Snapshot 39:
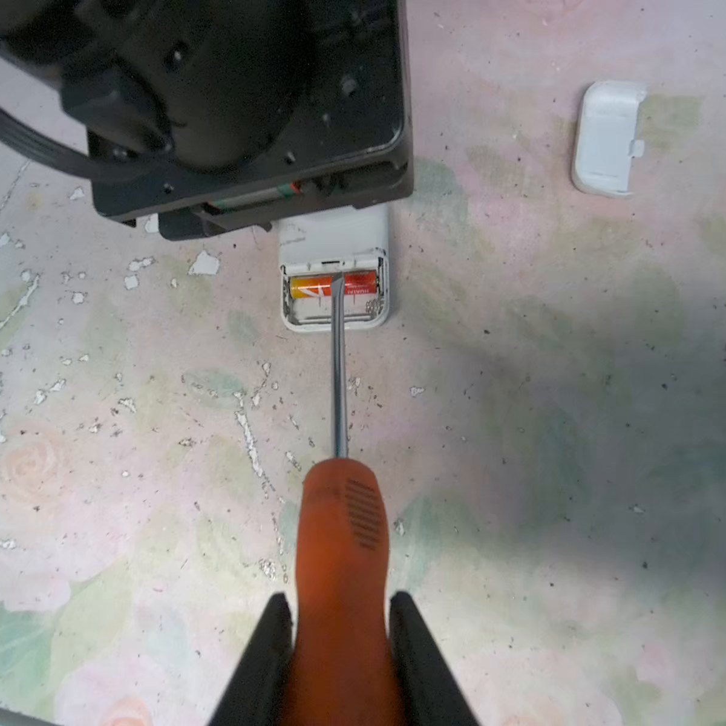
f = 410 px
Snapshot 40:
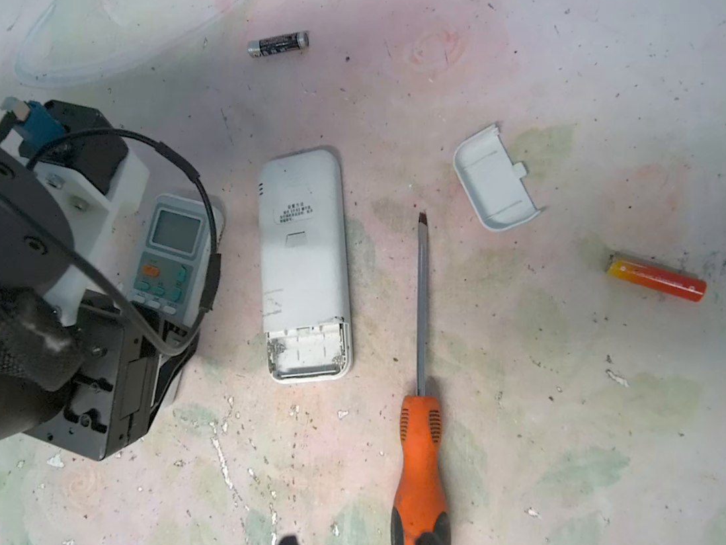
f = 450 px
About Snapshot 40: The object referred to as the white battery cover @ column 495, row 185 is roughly 5.7cm long.
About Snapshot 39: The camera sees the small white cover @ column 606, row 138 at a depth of 21.1cm.
